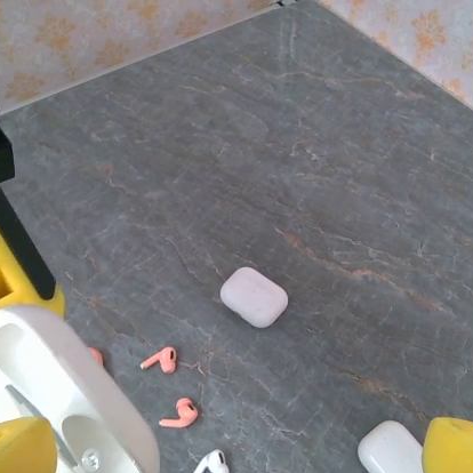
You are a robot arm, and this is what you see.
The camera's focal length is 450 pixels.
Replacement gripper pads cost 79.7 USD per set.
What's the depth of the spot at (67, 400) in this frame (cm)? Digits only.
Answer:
10.5
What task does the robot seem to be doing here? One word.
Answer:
Sorting
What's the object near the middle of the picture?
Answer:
It's a pale, rounded earbud charging case.
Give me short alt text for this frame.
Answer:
Wrist-camera view of small electronics and a white container on a grey marbled surface.
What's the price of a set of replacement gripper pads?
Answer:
79.7 USD per set
